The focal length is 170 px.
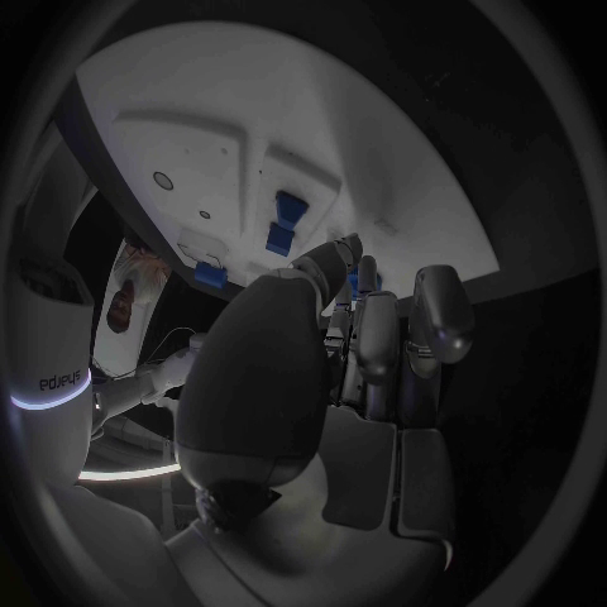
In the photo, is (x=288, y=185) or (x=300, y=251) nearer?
(x=288, y=185)

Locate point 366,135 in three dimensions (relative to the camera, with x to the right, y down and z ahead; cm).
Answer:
(3.1, -7.0, 6.9)

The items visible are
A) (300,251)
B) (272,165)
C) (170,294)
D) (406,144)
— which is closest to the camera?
(406,144)

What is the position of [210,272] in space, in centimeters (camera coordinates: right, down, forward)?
(-17.8, -4.7, 28.6)

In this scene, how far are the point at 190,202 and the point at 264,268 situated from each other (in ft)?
0.457

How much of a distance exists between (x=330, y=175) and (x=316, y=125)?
0.029 meters

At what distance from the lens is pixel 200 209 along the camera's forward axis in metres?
0.138

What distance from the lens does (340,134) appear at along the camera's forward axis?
0.072m

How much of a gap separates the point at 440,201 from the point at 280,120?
0.344ft

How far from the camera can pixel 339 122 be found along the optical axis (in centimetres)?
6.6

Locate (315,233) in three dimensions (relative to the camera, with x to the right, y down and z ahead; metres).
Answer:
(0.008, -0.053, 0.155)

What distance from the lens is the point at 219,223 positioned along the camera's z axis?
0.512 feet

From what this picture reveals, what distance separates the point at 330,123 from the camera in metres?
0.068

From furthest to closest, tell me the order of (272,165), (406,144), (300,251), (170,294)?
(170,294) → (300,251) → (272,165) → (406,144)

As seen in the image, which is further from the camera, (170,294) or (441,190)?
(170,294)

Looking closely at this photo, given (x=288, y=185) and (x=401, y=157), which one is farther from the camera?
(x=288, y=185)

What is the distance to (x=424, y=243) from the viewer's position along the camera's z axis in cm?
11.8

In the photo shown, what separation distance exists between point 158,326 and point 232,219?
1716mm

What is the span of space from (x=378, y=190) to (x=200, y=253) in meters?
0.227

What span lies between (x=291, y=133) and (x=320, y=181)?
0.029 meters

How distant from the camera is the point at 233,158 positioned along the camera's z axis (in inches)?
3.42

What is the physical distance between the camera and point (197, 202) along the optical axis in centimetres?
13.0

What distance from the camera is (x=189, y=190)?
0.378 ft
